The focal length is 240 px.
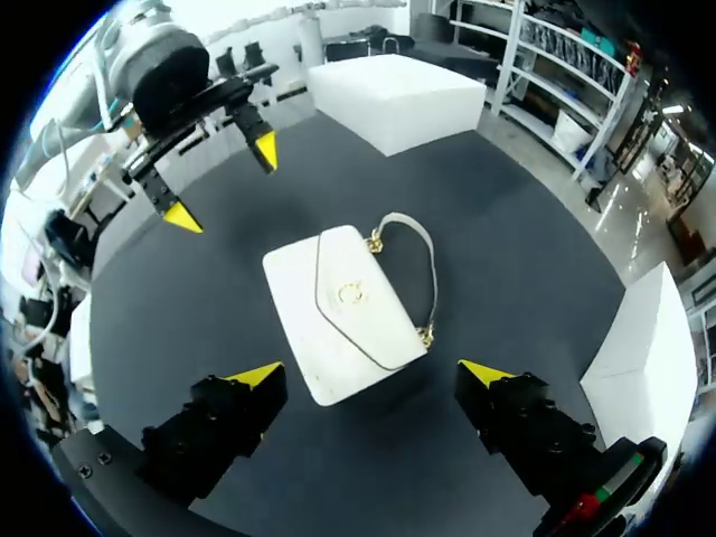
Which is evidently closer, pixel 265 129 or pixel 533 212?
pixel 265 129

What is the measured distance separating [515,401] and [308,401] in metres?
0.267

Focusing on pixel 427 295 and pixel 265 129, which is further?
pixel 427 295

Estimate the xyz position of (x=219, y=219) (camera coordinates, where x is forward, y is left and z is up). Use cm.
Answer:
(40.3, 30.6, 11.9)

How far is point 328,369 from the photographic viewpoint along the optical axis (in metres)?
0.231

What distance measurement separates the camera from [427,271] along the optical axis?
0.337 m

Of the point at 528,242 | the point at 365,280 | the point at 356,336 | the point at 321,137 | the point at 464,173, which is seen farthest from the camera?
the point at 321,137

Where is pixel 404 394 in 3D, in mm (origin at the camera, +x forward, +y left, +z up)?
(267, -42, -144)

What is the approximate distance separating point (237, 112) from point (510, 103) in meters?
3.216

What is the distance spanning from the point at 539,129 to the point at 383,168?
2.568m

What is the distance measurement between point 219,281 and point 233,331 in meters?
0.097

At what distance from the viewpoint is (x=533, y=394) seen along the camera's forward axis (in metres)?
0.062

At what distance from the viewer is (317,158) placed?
1.509 feet

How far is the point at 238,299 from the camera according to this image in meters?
0.329

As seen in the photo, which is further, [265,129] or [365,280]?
[365,280]

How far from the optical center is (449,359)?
28.3cm

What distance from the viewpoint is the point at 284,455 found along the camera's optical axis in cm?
23.3

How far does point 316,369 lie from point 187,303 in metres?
0.290

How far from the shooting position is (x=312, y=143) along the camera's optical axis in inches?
19.16

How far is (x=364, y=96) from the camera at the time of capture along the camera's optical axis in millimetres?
371

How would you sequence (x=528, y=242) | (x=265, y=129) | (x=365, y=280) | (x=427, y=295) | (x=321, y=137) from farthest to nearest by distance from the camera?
(x=321, y=137)
(x=528, y=242)
(x=427, y=295)
(x=365, y=280)
(x=265, y=129)

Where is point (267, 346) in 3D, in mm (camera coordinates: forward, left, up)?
(298, 142, -94)

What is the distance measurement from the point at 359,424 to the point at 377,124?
51.3 centimetres
